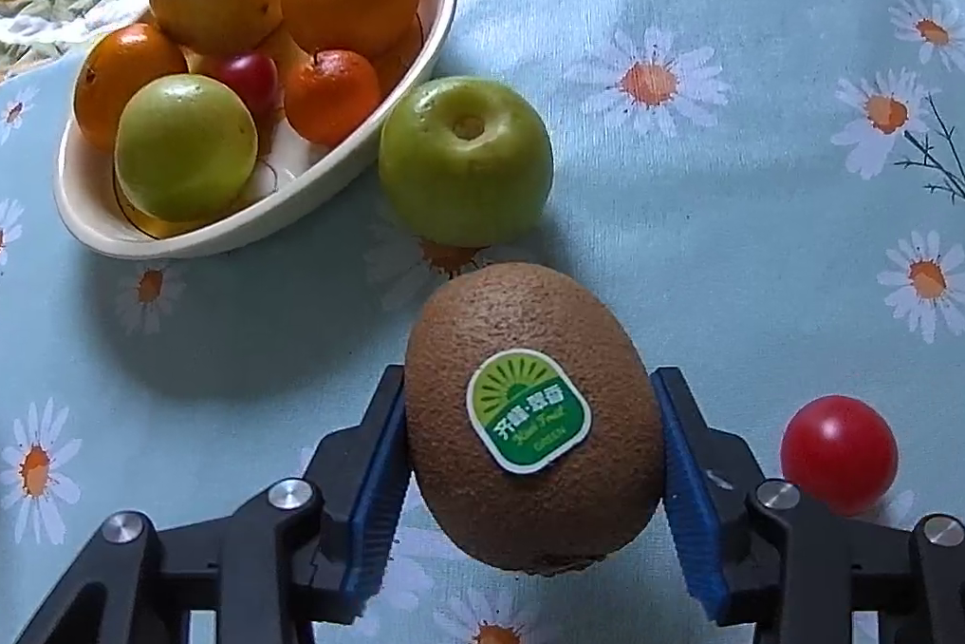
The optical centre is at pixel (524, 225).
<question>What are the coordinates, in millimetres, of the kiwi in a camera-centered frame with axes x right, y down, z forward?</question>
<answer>(6, 46, 89)</answer>
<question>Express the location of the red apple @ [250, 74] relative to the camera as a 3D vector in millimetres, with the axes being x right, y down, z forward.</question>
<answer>(-113, -66, 211)</answer>
